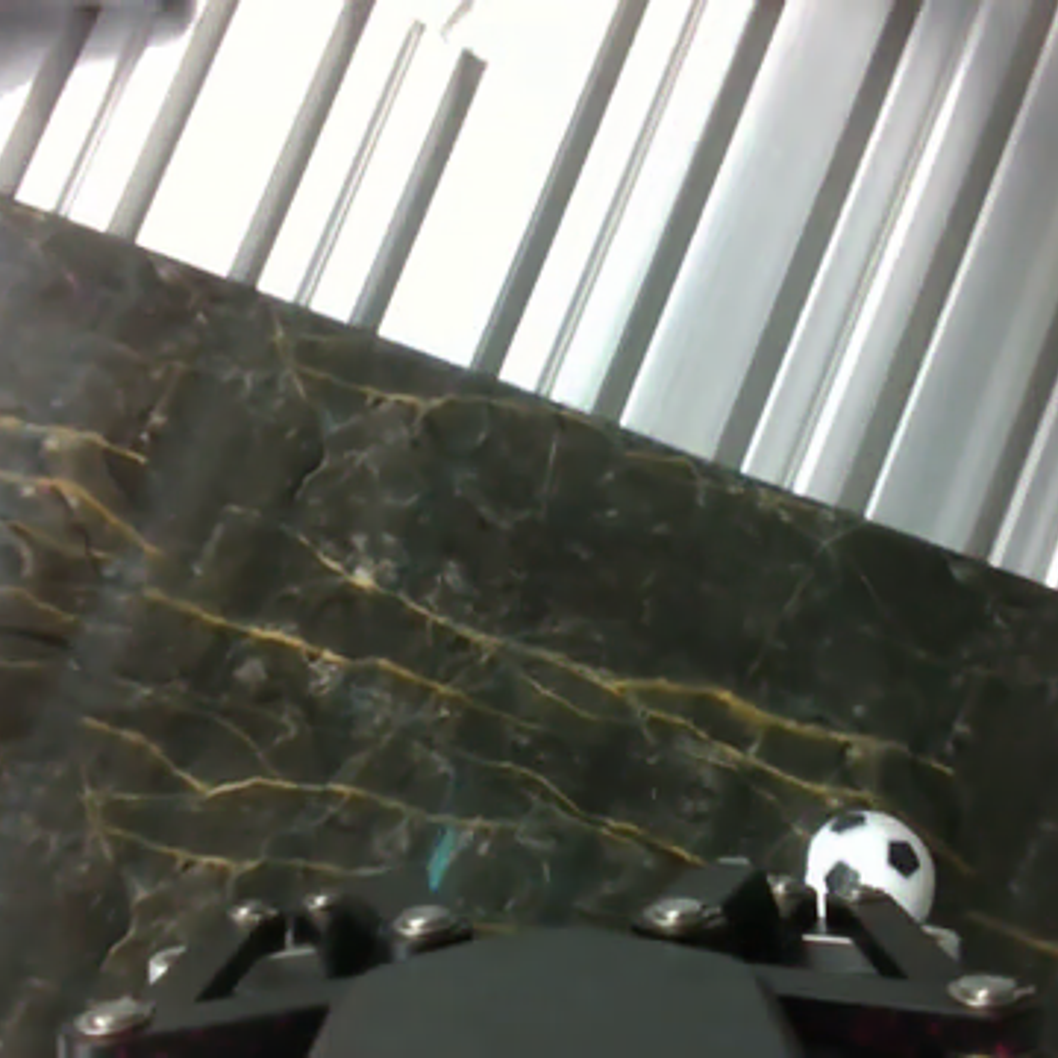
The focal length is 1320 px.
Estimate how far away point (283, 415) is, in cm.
40.6
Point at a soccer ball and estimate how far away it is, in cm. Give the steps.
Location: (871, 853)
Endpoints: (809, 844), (932, 875)
Apparent size = sqrt((932 - 809)**2 + (875 - 844)**2) = 127 px
True size ~ 3.3 cm
Distance from the camera = focal length * true size / apparent size = 1320 * 3.3 / 127 = 34.3 cm
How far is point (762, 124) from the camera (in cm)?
41.8
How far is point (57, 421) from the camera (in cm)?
40.5
